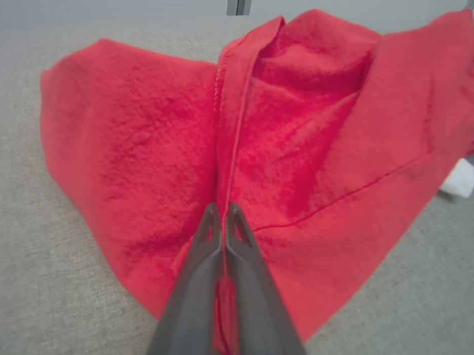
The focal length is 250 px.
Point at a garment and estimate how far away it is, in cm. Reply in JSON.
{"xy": [318, 129], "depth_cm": 11.5}
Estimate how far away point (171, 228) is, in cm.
10.3
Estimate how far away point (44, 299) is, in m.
0.100
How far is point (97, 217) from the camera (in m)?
0.099
